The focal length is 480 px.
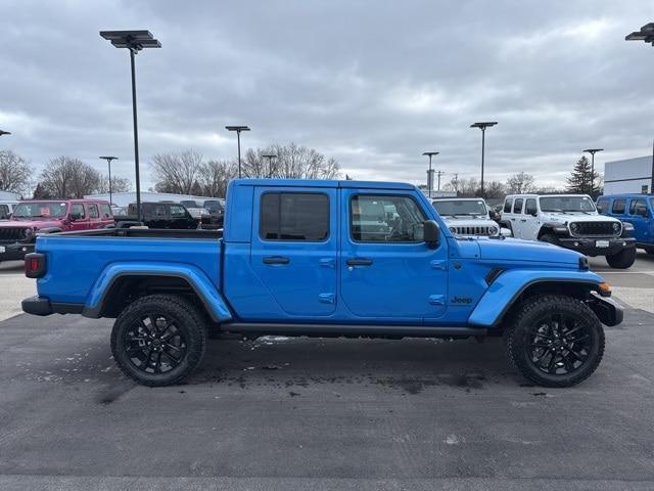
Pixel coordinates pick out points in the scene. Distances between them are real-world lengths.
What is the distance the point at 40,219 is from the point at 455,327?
1263 cm

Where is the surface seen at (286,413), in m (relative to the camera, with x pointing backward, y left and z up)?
(-3.85, 0.33, -1.35)

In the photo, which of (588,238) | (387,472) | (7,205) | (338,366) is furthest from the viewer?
(7,205)

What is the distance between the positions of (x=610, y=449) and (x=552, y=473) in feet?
1.99

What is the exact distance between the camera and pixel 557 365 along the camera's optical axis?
441 centimetres

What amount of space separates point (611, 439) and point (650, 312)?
496cm

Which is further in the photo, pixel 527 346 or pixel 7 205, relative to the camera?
pixel 7 205

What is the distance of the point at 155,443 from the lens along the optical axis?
11.1 ft

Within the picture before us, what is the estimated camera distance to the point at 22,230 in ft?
39.5

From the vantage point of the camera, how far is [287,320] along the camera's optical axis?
4.43 metres

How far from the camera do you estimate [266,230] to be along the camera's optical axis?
4391mm

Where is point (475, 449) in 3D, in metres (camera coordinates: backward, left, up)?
(-3.29, -1.03, -1.41)

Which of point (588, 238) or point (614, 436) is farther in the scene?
point (588, 238)

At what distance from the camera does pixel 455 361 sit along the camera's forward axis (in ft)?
16.9

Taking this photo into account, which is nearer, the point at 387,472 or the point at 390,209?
the point at 387,472

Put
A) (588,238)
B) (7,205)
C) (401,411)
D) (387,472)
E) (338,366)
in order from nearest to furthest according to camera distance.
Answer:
(387,472), (401,411), (338,366), (588,238), (7,205)

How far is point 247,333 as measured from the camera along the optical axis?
4508 mm

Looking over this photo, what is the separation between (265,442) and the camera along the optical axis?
3.39 meters

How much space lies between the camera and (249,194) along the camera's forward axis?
444cm

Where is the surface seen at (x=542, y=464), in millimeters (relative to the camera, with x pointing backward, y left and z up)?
(-3102, -1397, -1423)

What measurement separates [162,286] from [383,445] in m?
2.55

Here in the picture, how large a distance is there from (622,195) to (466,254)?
13115 millimetres

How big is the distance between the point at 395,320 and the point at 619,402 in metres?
1.99
